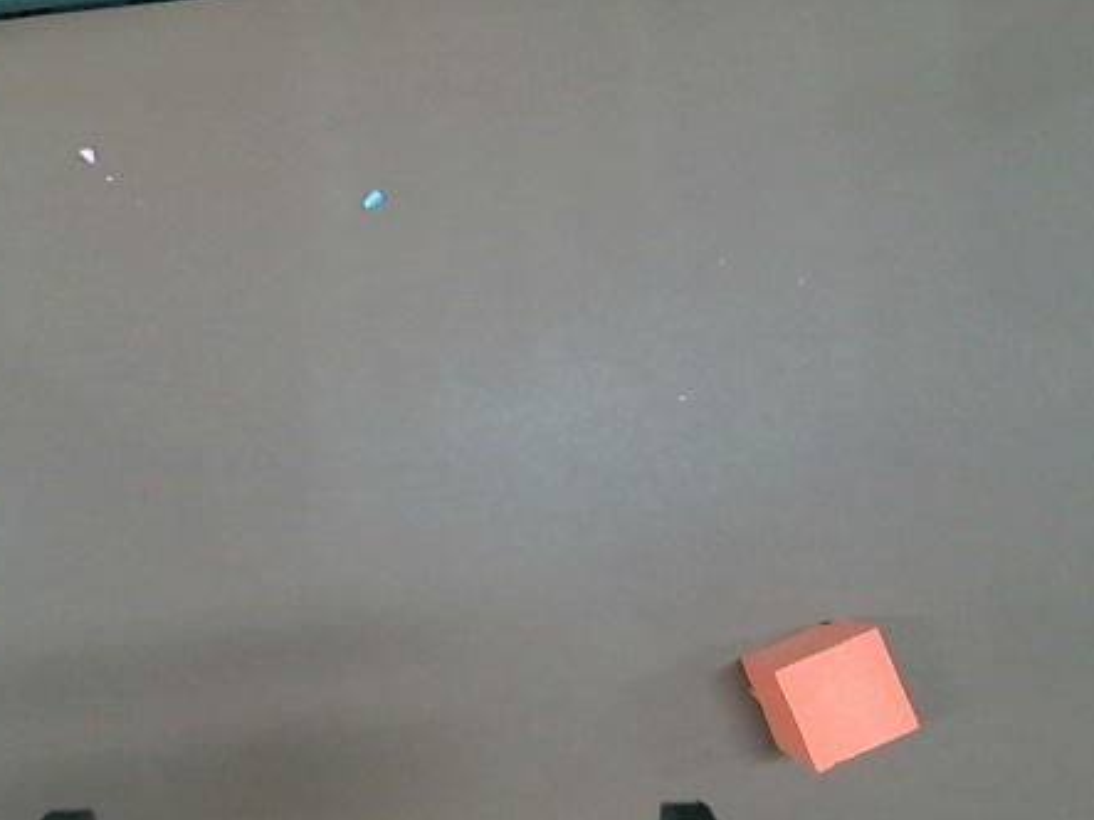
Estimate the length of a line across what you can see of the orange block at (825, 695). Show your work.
Real size: about 7.8 cm
Endpoints: (766, 722), (895, 664)
Size in the image = sqrt((895 - 766)^2 + (722 - 664)^2) = 141 px
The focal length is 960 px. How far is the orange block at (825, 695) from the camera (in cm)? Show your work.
Distance from the camera = focal length * real size / size in the image = 960 * 7.8 / 141 = 53.1 cm
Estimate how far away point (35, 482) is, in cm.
57.2
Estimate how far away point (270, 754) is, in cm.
56.6
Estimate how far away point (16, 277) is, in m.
0.577
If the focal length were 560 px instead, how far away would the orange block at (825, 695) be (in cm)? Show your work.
Distance from the camera = focal length * real size / size in the image = 560 * 7.8 / 141 = 31.0 cm
